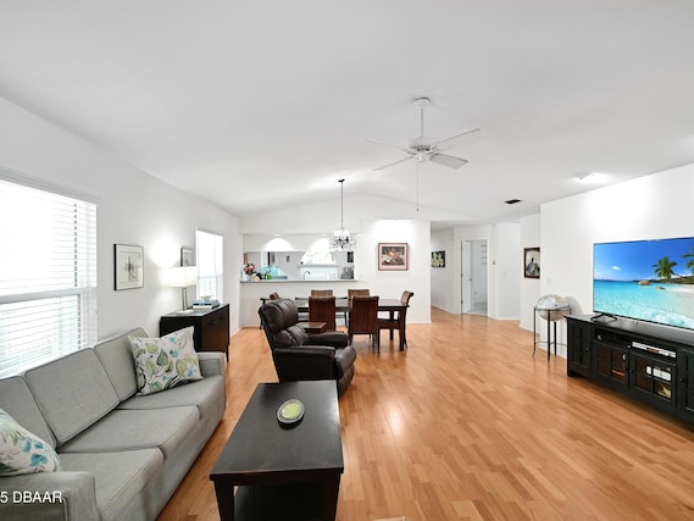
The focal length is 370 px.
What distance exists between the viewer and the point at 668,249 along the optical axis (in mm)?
3660

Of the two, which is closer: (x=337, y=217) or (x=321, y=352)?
(x=321, y=352)

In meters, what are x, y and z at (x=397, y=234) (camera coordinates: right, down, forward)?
(1.15, -0.59, 8.52)

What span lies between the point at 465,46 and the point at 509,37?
0.25 meters

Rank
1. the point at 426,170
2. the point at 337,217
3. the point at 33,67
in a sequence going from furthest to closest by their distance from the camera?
1. the point at 337,217
2. the point at 426,170
3. the point at 33,67

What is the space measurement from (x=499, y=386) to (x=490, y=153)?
9.06ft

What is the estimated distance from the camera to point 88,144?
10.1ft

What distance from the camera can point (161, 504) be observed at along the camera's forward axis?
2139 millimetres

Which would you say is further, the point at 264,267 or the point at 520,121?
the point at 264,267

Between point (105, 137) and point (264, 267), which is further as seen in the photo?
point (264, 267)

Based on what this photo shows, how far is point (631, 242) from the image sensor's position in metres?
4.13

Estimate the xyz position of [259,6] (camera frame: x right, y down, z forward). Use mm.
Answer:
(-410, -1188, 1760)

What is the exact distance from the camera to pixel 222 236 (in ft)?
23.1

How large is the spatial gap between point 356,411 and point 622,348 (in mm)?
2828

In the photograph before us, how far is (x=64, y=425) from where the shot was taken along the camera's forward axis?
2.15 m

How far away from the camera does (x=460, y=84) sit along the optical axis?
281cm

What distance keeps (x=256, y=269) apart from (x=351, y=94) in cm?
623

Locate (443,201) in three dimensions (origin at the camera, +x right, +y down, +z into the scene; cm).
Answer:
(200, -121, 770)

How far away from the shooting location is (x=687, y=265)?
3.48m

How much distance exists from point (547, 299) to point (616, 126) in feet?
10.0

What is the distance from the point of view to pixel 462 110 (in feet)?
10.8

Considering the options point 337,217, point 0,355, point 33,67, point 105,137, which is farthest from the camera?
point 337,217

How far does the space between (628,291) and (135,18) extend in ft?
16.4
